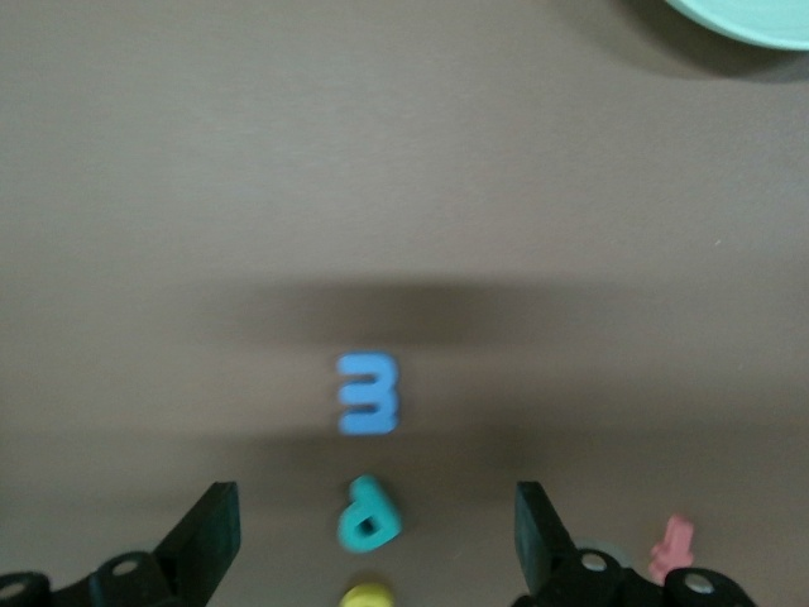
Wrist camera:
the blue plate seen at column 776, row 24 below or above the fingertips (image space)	above
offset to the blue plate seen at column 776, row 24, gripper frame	0.157 meters to the right / 0.172 meters up / 0.046 meters forward
